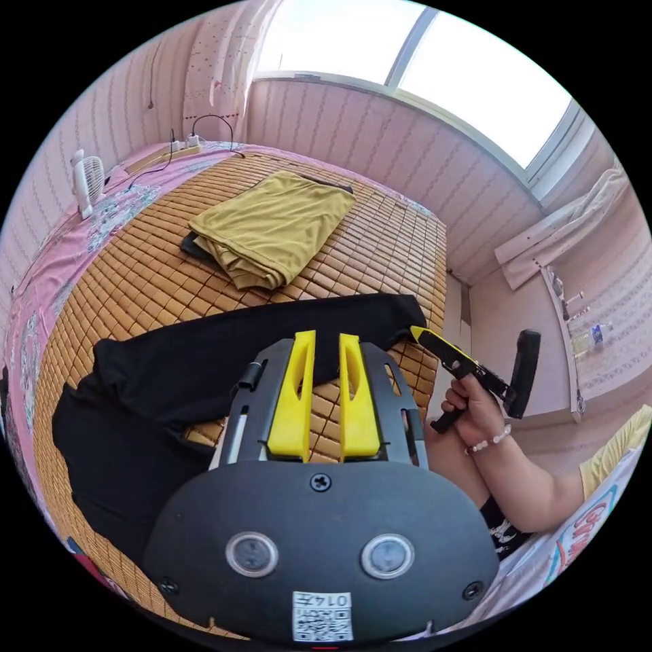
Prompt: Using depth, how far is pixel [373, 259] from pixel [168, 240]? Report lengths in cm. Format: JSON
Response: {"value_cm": 45.0}

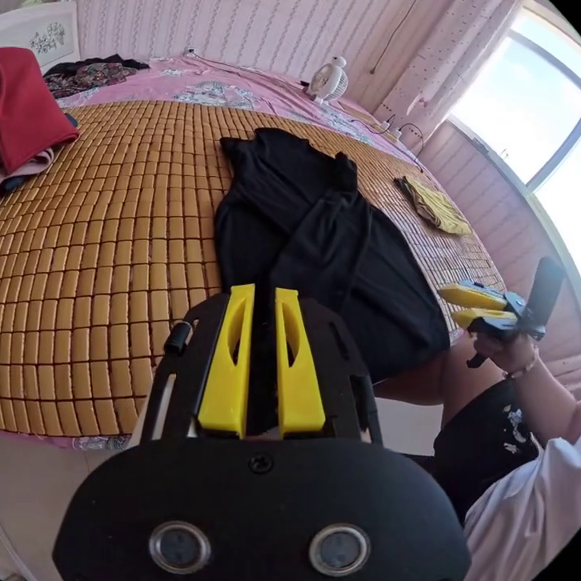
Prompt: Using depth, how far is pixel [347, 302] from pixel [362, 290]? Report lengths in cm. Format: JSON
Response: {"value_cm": 4.4}

